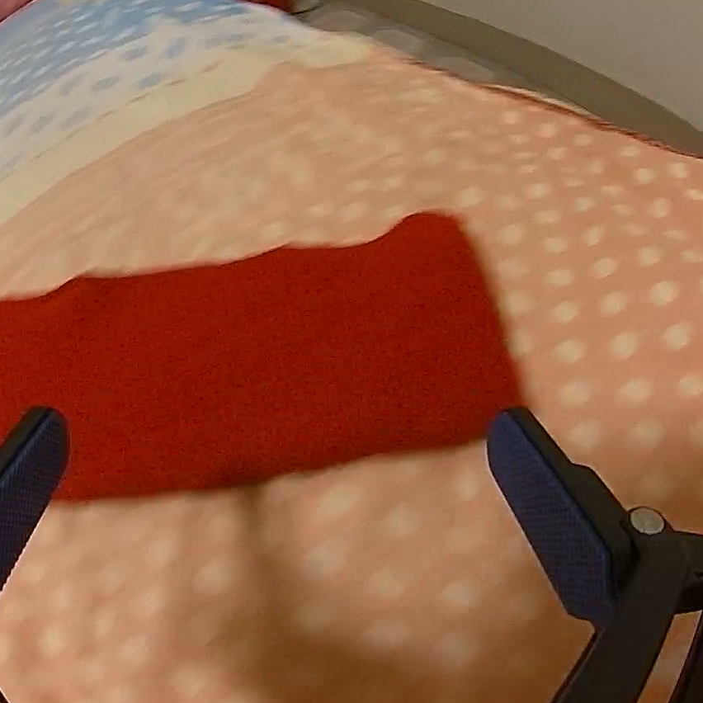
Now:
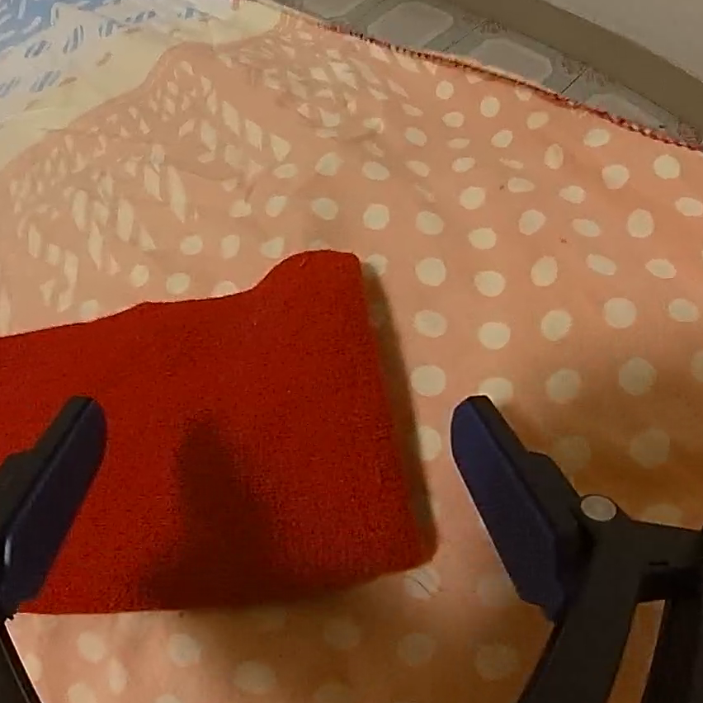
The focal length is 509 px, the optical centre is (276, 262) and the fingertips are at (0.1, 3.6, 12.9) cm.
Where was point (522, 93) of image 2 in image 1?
[572, 120]
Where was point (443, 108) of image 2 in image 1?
[511, 130]
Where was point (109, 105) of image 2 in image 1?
[223, 103]
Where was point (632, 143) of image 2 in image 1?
[658, 156]
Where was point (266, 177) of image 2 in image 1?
[378, 165]
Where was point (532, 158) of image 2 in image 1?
[581, 165]
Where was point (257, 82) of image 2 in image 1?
[359, 98]
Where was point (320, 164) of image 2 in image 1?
[422, 159]
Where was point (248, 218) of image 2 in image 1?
[366, 192]
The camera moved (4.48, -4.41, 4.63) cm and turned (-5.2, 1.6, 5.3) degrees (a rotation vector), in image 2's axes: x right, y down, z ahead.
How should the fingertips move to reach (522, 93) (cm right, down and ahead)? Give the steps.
Same point in image 1: (572, 120)
Lens distortion: too large to triangulate
Estimated depth: about 19.3 cm
Right of the camera: about 10.7 cm
Down from the camera: about -7.3 cm
Offset = (right, down, depth) - fingertips = (10.7, -7.3, 19.3) - (0.1, 3.6, 12.9) = (10.6, -10.9, 6.4) cm
If I closed now, would that point be between the fingertips? no
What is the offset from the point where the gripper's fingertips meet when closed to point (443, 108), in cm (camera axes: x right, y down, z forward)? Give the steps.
Same point in image 1: (511, 130)
Lens distortion: too large to triangulate
Estimated depth: about 20.7 cm
Right of the camera: about 7.3 cm
Down from the camera: about -6.8 cm
Offset = (right, down, depth) - fingertips = (7.3, -6.8, 20.7) - (0.1, 3.6, 12.9) = (7.2, -10.4, 7.8) cm
If I closed now, would that point be between the fingertips? no
